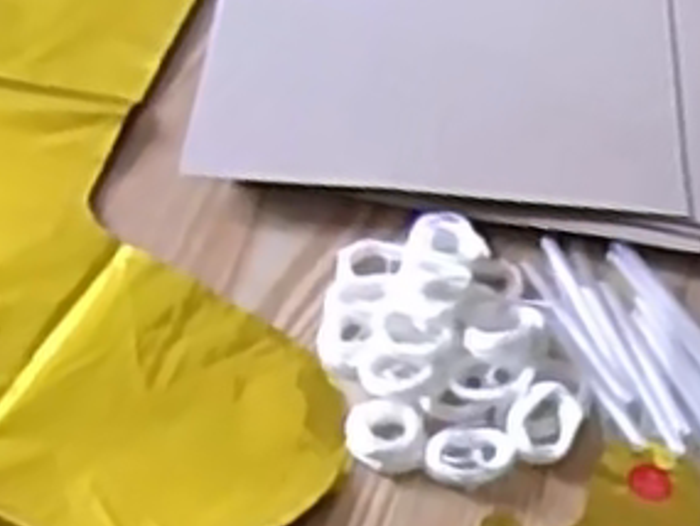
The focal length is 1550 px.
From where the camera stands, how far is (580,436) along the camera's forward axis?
20.59 inches

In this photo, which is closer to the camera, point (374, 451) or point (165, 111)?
point (374, 451)

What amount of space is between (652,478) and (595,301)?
78 millimetres

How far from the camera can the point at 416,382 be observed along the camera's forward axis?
53.1 cm

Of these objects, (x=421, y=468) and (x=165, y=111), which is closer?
(x=421, y=468)

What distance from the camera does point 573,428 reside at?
20.44 inches

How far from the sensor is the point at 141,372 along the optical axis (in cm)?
54.3

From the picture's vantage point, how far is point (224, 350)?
547mm

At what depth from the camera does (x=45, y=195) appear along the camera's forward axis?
602 millimetres

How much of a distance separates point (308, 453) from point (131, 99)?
199mm

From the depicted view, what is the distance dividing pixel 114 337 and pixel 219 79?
0.448ft

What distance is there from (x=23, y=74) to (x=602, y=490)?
0.995ft

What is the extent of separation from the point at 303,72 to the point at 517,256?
0.417 feet

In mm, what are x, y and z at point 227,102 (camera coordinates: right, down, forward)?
(-48, -64, 628)

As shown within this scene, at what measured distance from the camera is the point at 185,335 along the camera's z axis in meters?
0.552

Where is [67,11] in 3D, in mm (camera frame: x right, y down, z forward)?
(-120, -107, 681)

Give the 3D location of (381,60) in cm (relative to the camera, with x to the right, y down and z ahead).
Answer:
(1.4, -8.4, 64.7)

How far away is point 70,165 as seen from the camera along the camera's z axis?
24.21 inches

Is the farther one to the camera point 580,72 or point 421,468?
point 580,72

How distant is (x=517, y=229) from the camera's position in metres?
0.589

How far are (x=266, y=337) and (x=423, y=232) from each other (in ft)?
0.240
